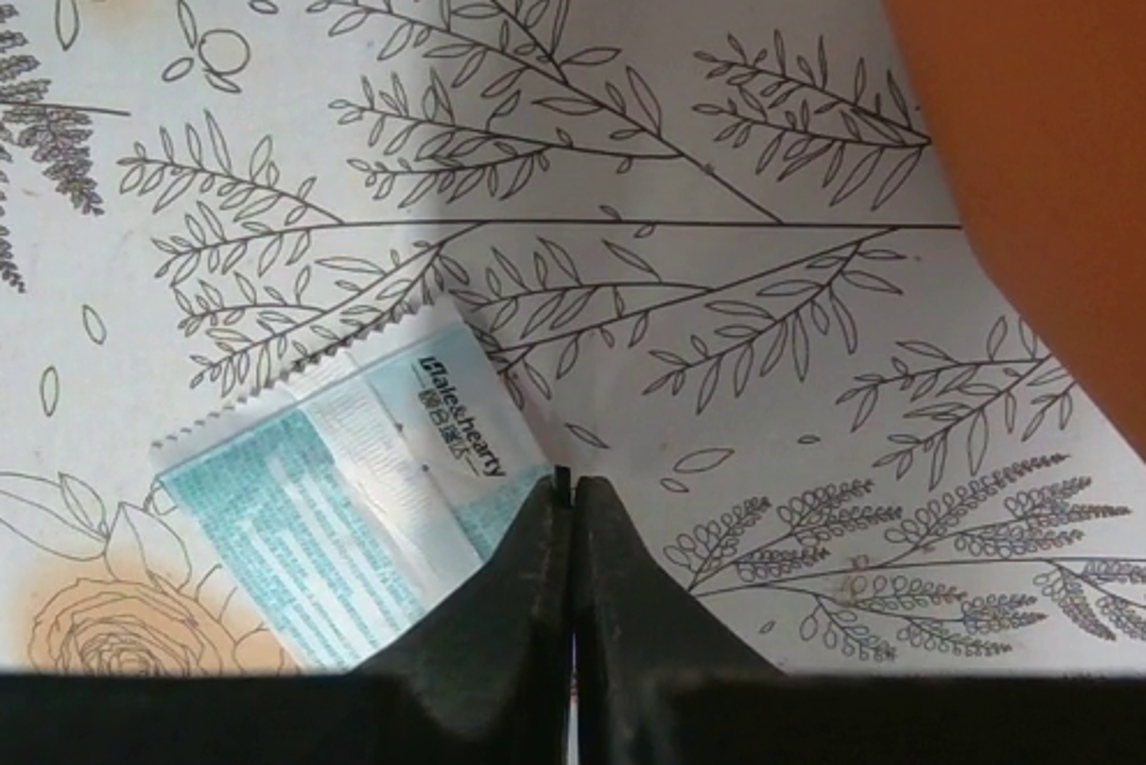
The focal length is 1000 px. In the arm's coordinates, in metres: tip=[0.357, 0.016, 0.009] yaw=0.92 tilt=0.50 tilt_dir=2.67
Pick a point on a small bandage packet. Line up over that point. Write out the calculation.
Small bandage packet: at (350, 481)
Going straight down, the gripper lands at: (579, 464)
Gap right in the image ~ -0.037 m
Gap up in the image ~ -0.004 m
Image right, in the arm's axes = (cos(yaw), sin(yaw)) = (cos(0.92), sin(0.92)) = (0.606, 0.796)
Image up, in the arm's axes = (-sin(yaw), cos(yaw)) = (-0.796, 0.606)
Move = gap right * image right + gap up * image up = -0.037 * (0.606, 0.796) + (-0.004) * (-0.796, 0.606) = (-0.019, -0.032) m
Target = tip + move = (0.357, 0.016) + (-0.019, -0.032) = (0.338, -0.016) m
Distance to move = sqrt((-0.019)**2 + (-0.032)**2) = 0.037 m
Lined up to begin with (within 0.02 m)? 0.037 >= 0.02, so no
